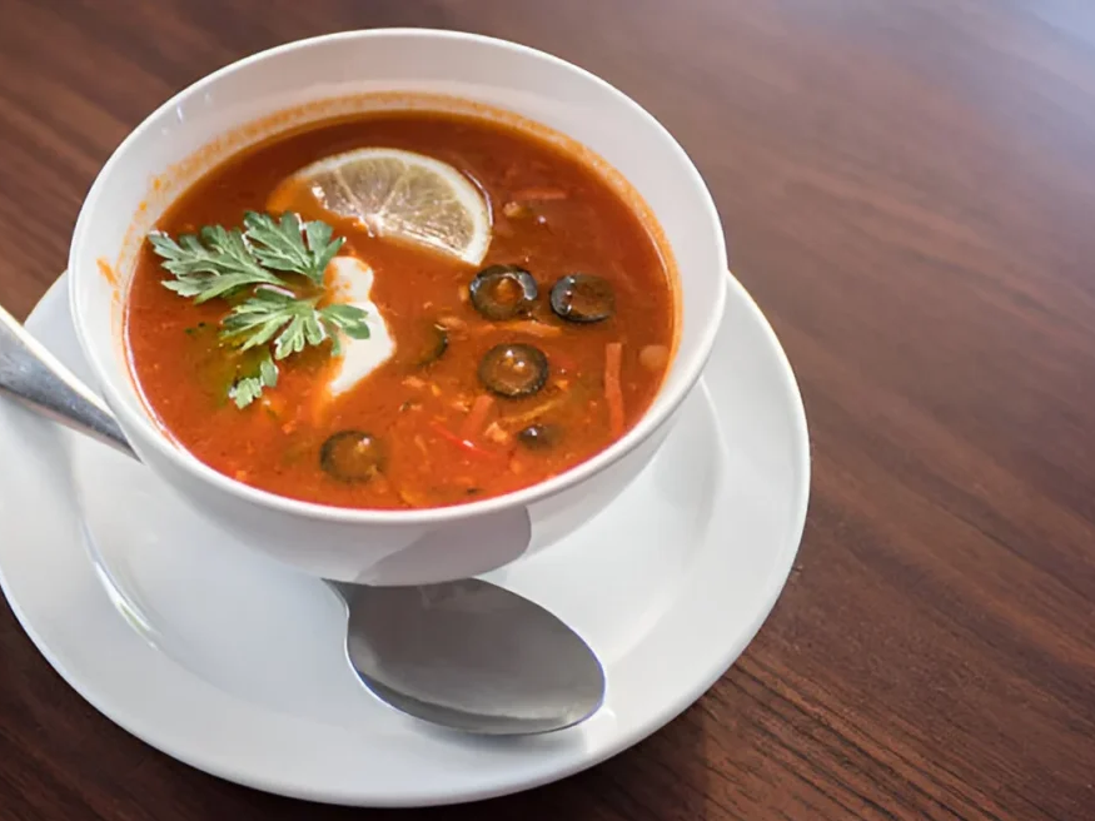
Q1. Kindly provide the distance between the metal spoon at (389, 630) and the parsley sprig at (262, 288).
A1. Estimated: 85 mm.

Q2. Kindly provide the distance between the shredded carrot at (613, 388) and the white saucer at (279, 630).
A2. Estimated: 90 mm.

Q3. What's the minimum gripper opening that fits around the shredded carrot at (613, 388)?
A3. Somewhere near 4 mm.

Q4. Estimate the camera's range to the lemon slice at (403, 198).
A4. I'd estimate 419 mm.

Q5. Can I get the width of the white saucer at (279, 630)?
A5. The white saucer at (279, 630): about 166 mm.

Q6. Does a 30 mm opening suffice to grasp the parsley sprig at (262, 288) across its width? True or false?
A6. False.

Q7. What depth does the camera see the shredded carrot at (613, 388) at?
A7. Looks like 386 mm.

Q8. How far away from the viewer does the metal spoon at (389, 630) sit?
A8. Approximately 371 mm.

